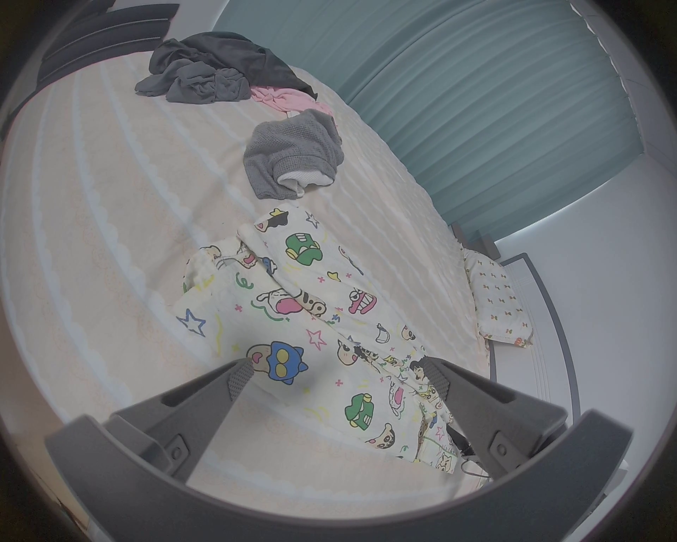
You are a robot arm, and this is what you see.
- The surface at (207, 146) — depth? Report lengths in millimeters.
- 202 millimeters
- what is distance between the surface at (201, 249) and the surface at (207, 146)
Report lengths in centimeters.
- 18.3 centimeters
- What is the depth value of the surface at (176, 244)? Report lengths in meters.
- 0.144 meters
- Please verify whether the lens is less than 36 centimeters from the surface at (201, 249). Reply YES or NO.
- YES
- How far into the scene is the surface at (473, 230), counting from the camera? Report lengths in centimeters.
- 141.3 centimeters
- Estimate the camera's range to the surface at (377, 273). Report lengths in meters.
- 0.335 meters
